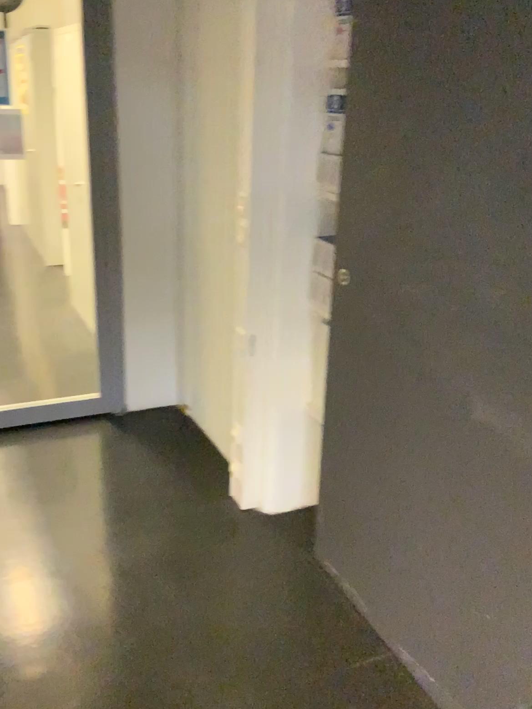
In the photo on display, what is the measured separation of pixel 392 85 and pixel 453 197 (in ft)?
1.26

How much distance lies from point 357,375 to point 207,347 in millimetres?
1225

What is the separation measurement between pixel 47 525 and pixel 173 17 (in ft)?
7.24

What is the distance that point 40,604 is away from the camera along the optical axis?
232 centimetres

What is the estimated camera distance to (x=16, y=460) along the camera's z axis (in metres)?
3.20

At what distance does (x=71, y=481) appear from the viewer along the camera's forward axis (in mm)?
3049

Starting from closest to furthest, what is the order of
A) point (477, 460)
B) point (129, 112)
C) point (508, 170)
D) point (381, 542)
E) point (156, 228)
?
point (508, 170)
point (477, 460)
point (381, 542)
point (129, 112)
point (156, 228)

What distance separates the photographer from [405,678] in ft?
6.80

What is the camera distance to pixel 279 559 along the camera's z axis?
260 cm

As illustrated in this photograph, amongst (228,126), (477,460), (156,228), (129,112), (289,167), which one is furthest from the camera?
(156,228)

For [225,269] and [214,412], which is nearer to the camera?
[225,269]

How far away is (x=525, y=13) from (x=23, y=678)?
2061 millimetres

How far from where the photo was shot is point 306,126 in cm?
239

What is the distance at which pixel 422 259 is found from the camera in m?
1.83

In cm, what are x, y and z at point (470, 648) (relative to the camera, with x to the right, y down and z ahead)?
(51, 73, 182)

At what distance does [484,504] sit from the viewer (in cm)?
171

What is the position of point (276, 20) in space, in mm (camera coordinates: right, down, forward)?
(31, -1049, 2268)

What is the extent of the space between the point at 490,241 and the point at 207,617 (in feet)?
4.75

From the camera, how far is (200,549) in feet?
8.66

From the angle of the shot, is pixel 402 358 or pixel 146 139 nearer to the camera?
pixel 402 358

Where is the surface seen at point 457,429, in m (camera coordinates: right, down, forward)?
(0.47, 0.18, 1.78)

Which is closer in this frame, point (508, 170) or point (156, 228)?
point (508, 170)

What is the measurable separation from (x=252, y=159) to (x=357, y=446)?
3.31ft
